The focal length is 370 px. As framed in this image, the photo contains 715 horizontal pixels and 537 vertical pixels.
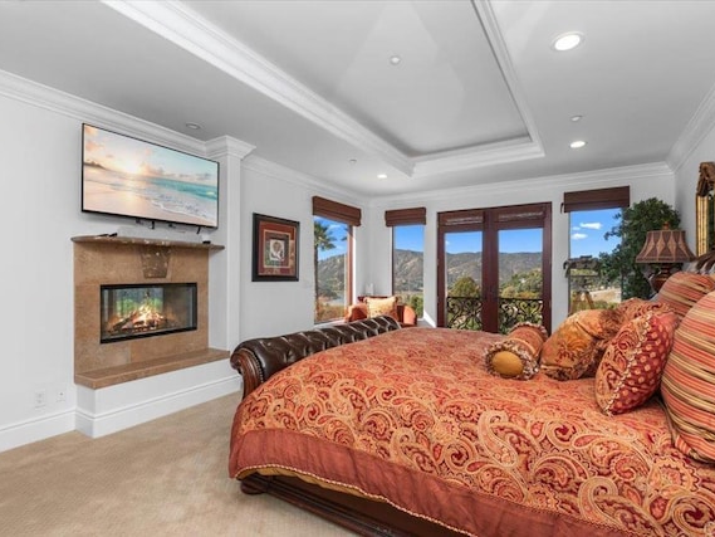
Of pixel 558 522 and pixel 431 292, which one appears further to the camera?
pixel 431 292

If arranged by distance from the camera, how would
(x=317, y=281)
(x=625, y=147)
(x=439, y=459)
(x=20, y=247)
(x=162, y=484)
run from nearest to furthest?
1. (x=439, y=459)
2. (x=162, y=484)
3. (x=20, y=247)
4. (x=625, y=147)
5. (x=317, y=281)

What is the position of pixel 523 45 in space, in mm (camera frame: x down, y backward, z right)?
(-1295, -2114, 967)

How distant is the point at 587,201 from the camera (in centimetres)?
463

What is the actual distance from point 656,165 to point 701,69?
7.69 ft

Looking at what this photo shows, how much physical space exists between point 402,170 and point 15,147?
12.1 ft

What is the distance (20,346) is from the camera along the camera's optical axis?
2756 millimetres

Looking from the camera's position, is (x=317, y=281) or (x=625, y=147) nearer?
(x=625, y=147)

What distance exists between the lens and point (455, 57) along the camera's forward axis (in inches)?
102

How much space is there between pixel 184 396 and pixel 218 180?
2.13 m

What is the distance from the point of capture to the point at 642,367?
123cm

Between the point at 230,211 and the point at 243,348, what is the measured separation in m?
2.10

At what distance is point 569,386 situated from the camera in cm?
157

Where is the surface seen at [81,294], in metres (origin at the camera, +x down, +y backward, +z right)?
(0.21, -3.04, -2.24)

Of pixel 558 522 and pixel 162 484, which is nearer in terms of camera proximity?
pixel 558 522

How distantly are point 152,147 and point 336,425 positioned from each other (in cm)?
296

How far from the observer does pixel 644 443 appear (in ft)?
3.68

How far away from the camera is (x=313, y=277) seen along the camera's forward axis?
5319mm

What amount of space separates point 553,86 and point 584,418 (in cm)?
232

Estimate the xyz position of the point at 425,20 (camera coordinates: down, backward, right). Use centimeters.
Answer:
(-151, -223, 42)

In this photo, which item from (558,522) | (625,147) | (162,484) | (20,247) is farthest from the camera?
(625,147)

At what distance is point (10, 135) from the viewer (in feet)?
8.89

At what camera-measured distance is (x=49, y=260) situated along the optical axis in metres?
2.90
